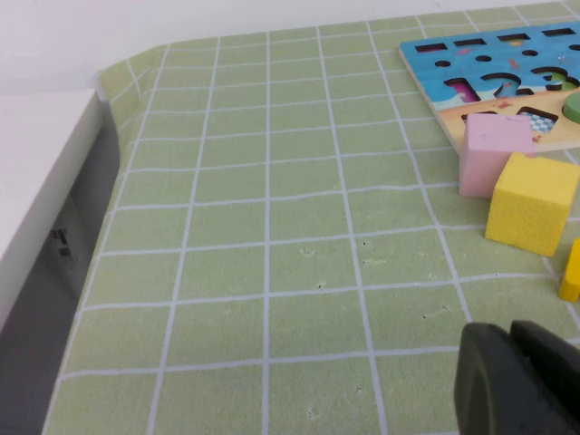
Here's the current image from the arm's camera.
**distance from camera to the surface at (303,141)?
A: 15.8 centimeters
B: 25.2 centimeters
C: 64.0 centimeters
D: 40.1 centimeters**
D

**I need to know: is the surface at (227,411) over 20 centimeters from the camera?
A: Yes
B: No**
A

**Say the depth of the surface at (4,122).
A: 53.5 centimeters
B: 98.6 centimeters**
A

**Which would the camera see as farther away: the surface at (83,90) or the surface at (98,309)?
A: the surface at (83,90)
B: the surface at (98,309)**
A

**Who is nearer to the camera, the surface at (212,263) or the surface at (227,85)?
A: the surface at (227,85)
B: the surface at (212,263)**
B

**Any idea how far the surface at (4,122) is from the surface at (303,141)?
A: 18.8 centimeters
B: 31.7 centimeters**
B

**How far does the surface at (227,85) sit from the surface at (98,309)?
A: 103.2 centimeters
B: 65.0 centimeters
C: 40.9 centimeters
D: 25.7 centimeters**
D

